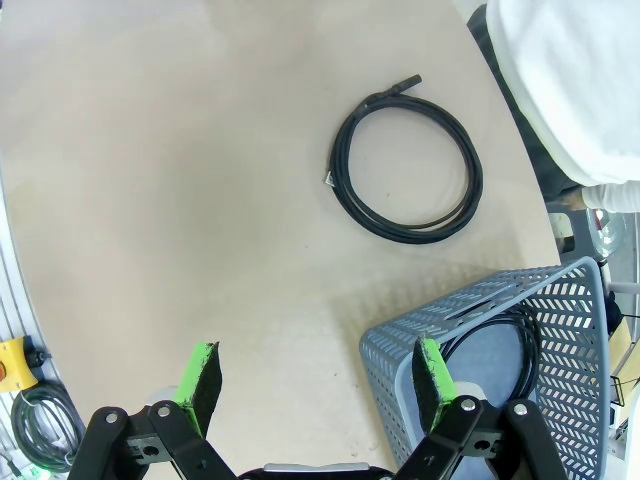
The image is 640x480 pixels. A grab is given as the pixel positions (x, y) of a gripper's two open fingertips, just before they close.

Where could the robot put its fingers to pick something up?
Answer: [[434, 206], [453, 243]]

